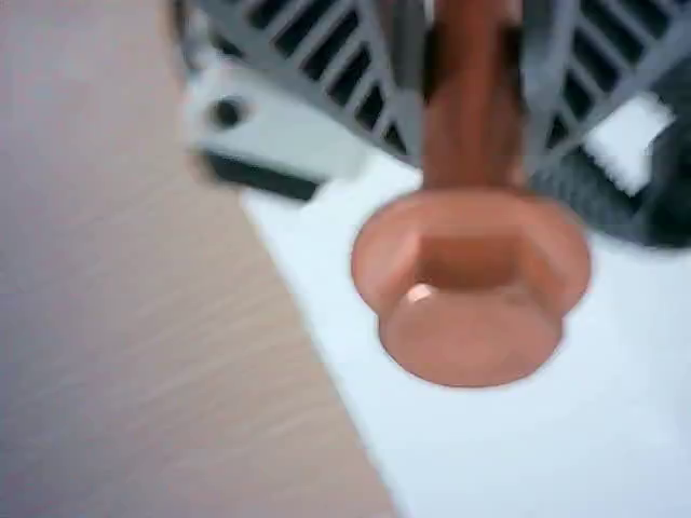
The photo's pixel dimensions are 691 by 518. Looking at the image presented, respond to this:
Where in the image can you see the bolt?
(469, 287)

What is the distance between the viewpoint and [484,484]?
0.385 m

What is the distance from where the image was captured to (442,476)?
1.233 ft
